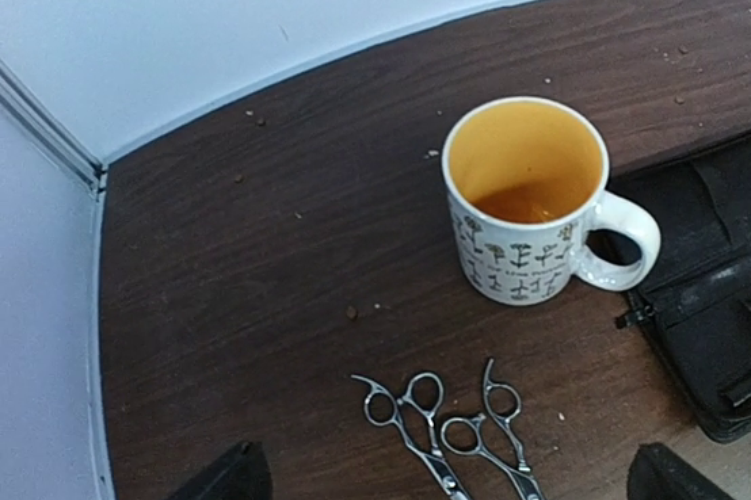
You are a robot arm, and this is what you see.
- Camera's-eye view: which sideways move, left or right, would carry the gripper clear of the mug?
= left
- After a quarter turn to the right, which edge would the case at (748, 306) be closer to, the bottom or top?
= bottom
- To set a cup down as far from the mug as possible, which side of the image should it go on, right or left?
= left
